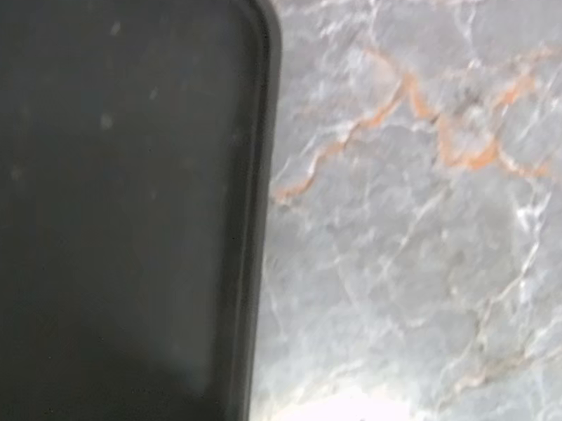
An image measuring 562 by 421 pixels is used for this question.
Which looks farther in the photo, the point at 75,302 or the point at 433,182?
the point at 433,182

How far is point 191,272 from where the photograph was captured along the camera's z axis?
0.305 ft

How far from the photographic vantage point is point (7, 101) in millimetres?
79

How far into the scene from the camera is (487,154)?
0.384 feet

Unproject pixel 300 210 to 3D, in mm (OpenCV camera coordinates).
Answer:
(4, 0, 101)

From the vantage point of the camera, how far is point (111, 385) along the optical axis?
0.089m

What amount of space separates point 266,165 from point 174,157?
0.019 m

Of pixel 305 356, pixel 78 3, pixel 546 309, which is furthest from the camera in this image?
pixel 546 309

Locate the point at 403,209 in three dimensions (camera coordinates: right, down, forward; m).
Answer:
(0.027, 0.000, 0.110)

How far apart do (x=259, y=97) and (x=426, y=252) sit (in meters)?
0.051

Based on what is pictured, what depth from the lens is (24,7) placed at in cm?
7.9

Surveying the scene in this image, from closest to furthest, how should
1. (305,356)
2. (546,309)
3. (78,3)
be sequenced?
(78,3), (305,356), (546,309)

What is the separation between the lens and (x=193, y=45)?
0.296ft

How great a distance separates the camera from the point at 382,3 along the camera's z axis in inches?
4.12

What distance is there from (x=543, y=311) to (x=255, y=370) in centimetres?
7.6

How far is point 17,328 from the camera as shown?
3.22 inches

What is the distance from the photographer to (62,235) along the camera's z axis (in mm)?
84

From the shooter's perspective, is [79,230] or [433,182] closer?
[79,230]

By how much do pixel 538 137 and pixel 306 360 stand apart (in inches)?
2.98

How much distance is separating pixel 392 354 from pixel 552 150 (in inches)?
2.43

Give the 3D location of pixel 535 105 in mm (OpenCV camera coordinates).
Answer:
(60, -24, 121)
